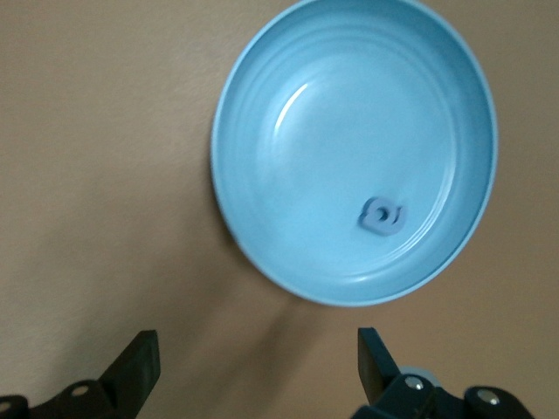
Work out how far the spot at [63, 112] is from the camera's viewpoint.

~18.9cm

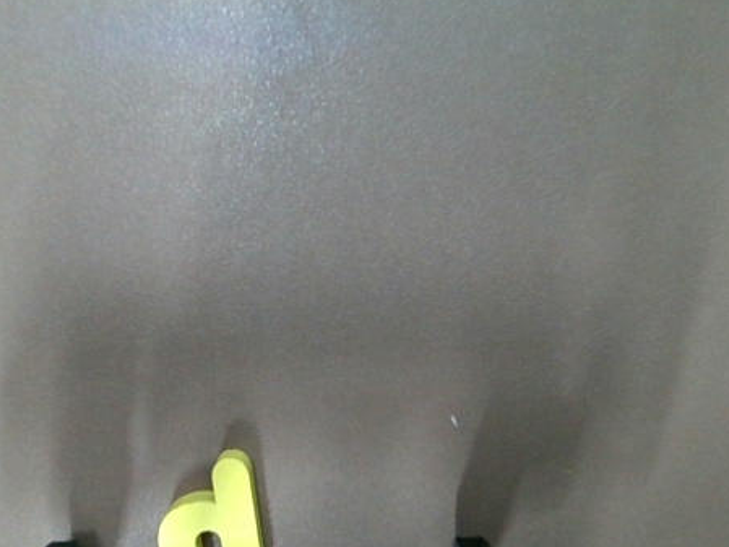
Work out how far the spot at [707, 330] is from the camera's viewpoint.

~15.1cm

